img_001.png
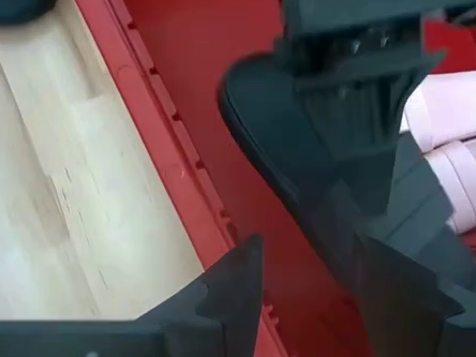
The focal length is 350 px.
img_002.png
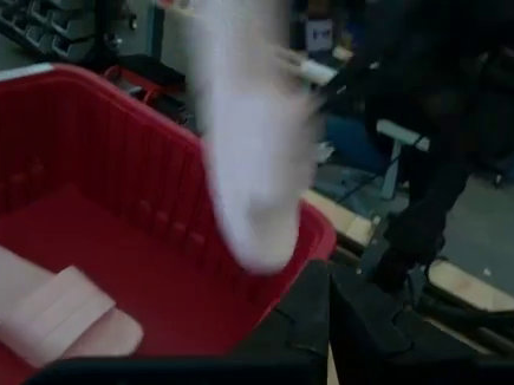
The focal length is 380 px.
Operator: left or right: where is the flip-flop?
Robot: left
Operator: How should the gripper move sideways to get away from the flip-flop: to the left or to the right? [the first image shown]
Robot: left
